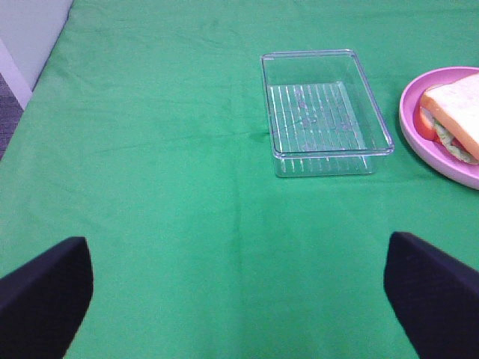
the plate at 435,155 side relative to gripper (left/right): right
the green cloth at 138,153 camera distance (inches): 18.6
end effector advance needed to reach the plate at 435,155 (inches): 11.9
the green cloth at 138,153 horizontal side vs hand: left
